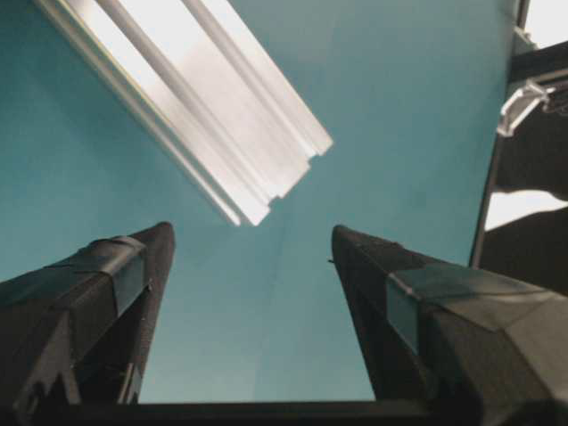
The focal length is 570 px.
The estimated depth of the point at column 308, row 353 from the camera is 30.2 centimetres.
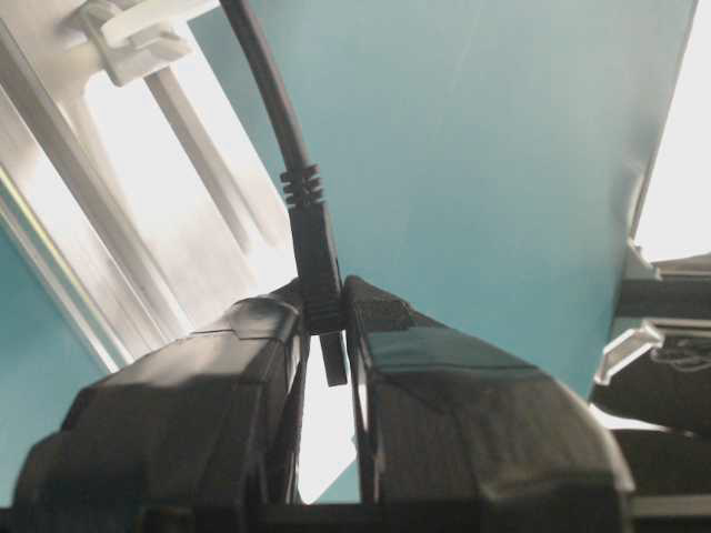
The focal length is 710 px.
The estimated depth of the point at column 650, row 318 from the camera is 32.1 centimetres.
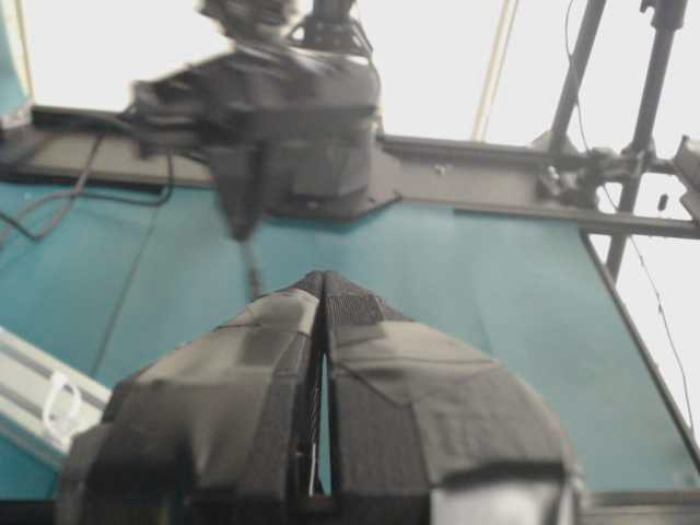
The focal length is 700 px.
The estimated depth of the point at column 634, row 381 from the camera is 62.7 centimetres.
